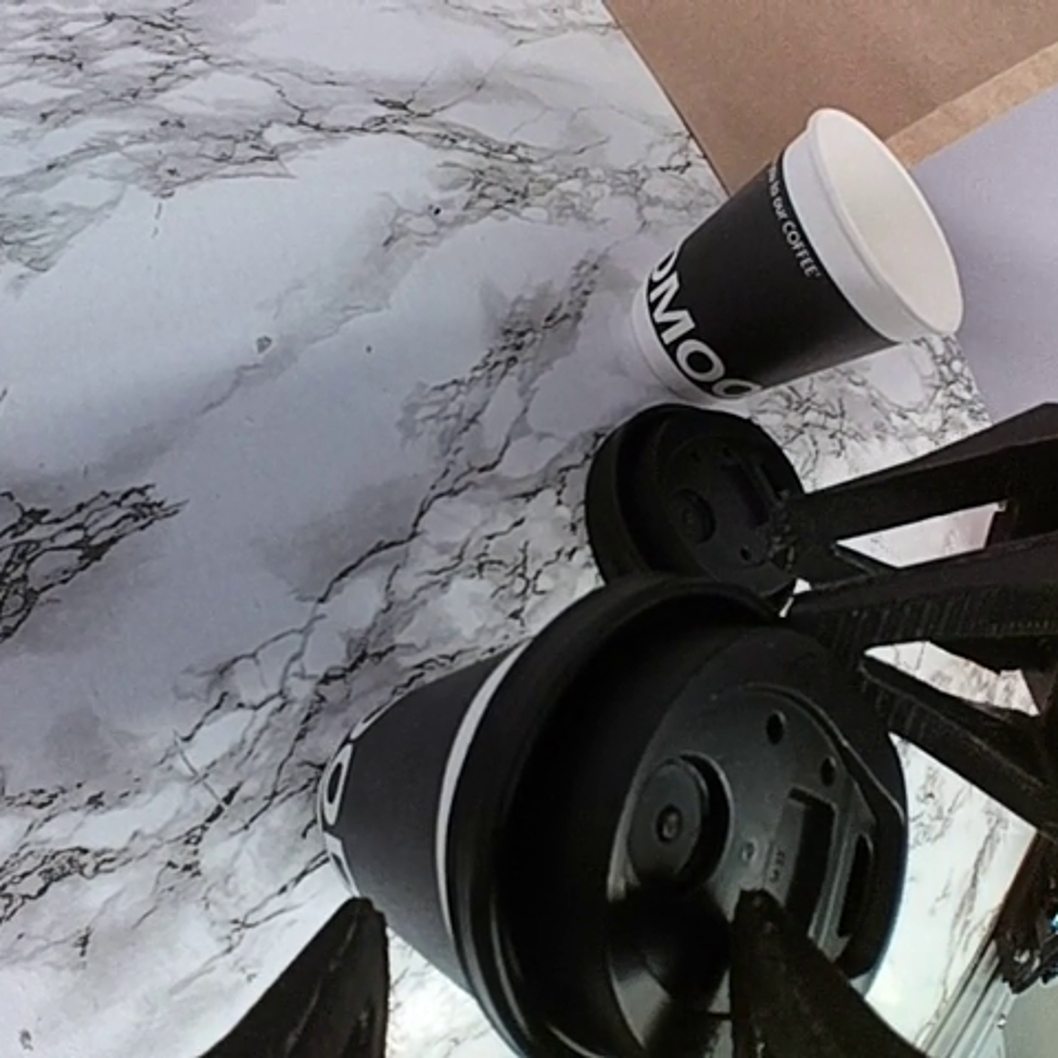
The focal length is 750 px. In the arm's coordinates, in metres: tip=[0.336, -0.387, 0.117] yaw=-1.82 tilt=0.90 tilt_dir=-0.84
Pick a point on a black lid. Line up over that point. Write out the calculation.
Black lid: at (684, 486)
Going straight down, the gripper lands at: (556, 930)
Gap right in the image ≈ 0.110 m
Gap up in the image ≈ 0.112 m
Image right, in the arm's axes = (cos(yaw), sin(yaw)) = (cos(-1.82), sin(-1.82)) = (-0.247, -0.969)
Image up, in the arm's axes = (-sin(yaw), cos(yaw)) = (0.969, -0.247)
Move = gap right × image right + gap up × image up = 0.110 × (-0.247, -0.969) + 0.112 × (0.969, -0.247) = (0.081, -0.134) m
Goal = tip + move = (0.336, -0.387) + (0.081, -0.134) = (0.417, -0.521) m
Distance to move = √(0.081² + (-0.134)²) = 0.157 m
Lined up already (within 0.02 m)? 0.157 ≥ 0.02, so no
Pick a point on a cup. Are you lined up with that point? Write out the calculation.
Cup: at (823, 265)
Going straight down, the gripper lands at: (556, 930)
Gap right in the image ≈ 0.115 m
Gap up in the image ≈ 0.166 m
Image right, in the arm's axes = (cos(yaw), sin(yaw)) = (cos(-1.82), sin(-1.82)) = (-0.247, -0.969)
Image up, in the arm's axes = (-sin(yaw), cos(yaw)) = (0.969, -0.247)
Move = gap right × image right + gap up × image up = 0.115 × (-0.247, -0.969) + 0.166 × (0.969, -0.247) = (0.132, -0.152) m
Goal = tip + move = (0.336, -0.387) + (0.132, -0.152) = (0.468, -0.539) m
Distance to move = √(0.132² + (-0.152)²) = 0.201 m
Lined up (within 0.02 m)? 0.201 ≥ 0.02, so no
